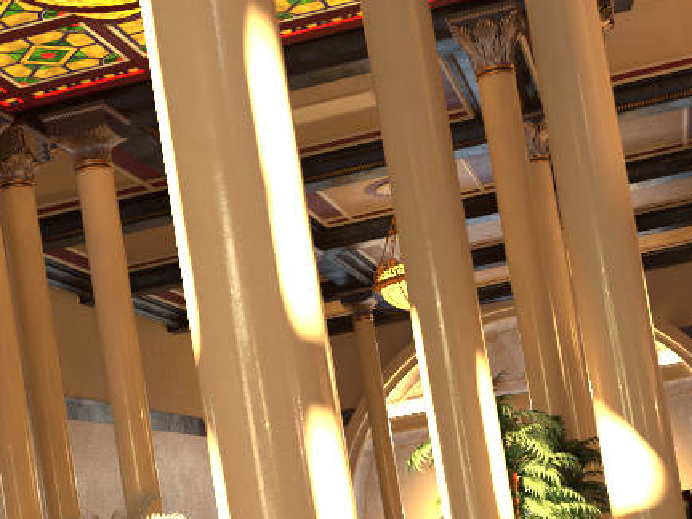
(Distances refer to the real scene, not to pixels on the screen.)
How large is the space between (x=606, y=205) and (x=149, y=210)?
11.8 meters

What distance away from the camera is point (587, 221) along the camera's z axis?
680 cm

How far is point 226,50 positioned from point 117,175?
1360cm

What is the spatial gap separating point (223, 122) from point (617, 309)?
3520mm

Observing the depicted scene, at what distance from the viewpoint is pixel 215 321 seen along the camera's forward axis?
3.54m

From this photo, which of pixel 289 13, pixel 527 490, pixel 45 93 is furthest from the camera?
pixel 45 93

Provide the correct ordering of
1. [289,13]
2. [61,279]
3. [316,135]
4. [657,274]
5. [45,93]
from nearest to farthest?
[289,13], [45,93], [316,135], [61,279], [657,274]

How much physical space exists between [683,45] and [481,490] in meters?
10.2

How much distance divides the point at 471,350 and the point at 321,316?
332cm

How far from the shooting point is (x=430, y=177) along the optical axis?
23.1 ft

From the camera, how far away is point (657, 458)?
654 centimetres

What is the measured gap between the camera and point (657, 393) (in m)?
6.64

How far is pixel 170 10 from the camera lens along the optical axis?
371 centimetres

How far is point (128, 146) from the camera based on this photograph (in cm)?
1507

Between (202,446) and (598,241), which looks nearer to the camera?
(598,241)

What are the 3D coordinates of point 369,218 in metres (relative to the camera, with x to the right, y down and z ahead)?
(0.35, -0.57, 21.10)

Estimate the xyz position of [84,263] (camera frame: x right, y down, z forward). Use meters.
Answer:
(-3.85, 0.11, 21.01)

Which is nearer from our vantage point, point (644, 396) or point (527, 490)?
point (644, 396)

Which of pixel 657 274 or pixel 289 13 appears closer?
pixel 289 13

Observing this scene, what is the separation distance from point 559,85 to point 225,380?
3.87 m

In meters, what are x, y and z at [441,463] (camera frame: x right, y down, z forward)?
(0.49, 1.01, 6.81)

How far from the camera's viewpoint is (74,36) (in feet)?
41.9

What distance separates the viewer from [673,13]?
48.3 ft
